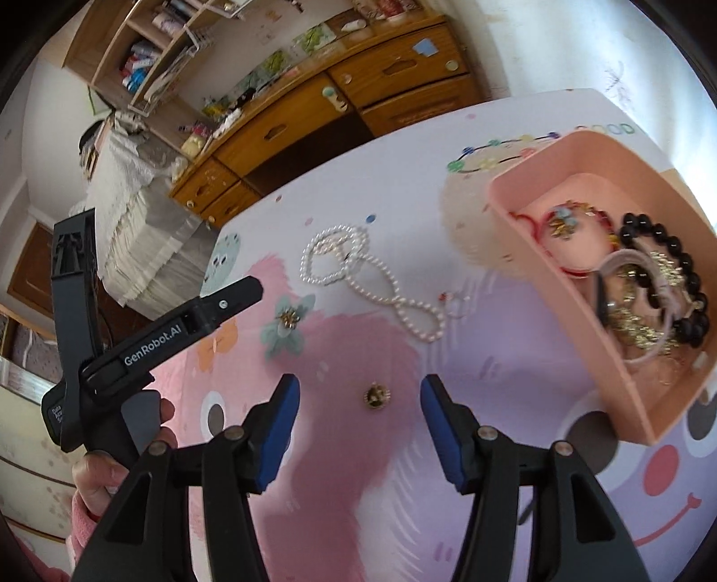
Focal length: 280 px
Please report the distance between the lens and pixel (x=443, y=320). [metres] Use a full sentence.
In this image, the depth of pixel (x=443, y=320) is roughly 0.183 m.
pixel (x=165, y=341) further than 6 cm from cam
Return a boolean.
True
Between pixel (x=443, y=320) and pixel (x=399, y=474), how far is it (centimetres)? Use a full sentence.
Taking depth into account, pixel (x=399, y=474) and pixel (x=443, y=320) are 10.9 cm apart.
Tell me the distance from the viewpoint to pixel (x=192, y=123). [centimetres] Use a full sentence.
From where the picture was taken, pixel (x=192, y=123) is about 93.1 cm away.
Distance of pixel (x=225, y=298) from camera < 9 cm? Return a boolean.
False
